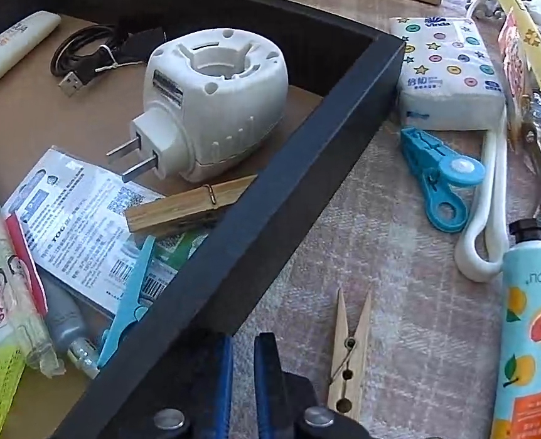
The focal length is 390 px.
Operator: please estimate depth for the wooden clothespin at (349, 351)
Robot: The camera is 13.3 cm from the wooden clothespin at (349, 351).
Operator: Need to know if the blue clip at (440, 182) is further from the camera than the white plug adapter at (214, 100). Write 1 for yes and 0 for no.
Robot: 1
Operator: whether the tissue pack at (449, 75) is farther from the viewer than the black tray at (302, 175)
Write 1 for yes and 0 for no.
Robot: 1
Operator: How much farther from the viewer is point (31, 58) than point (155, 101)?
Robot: Point (31, 58) is farther by 8.8 cm.
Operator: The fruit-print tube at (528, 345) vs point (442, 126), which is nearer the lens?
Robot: The fruit-print tube at (528, 345).
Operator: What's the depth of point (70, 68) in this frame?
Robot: 21.1 cm, roughly.
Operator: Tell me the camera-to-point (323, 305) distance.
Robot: That's 14.5 cm.
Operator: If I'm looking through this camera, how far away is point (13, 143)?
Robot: I'd estimate 19.4 cm.
